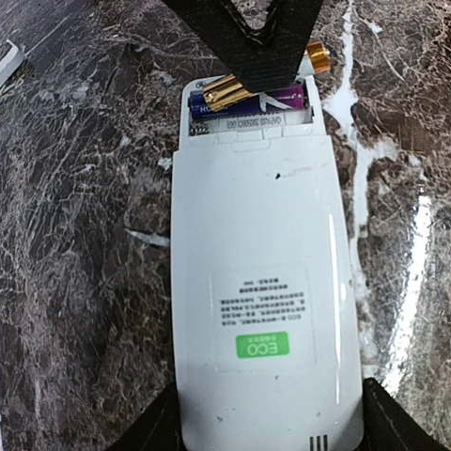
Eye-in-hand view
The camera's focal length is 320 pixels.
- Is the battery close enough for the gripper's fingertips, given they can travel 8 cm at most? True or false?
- False.
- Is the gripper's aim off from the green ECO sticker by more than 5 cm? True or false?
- False.
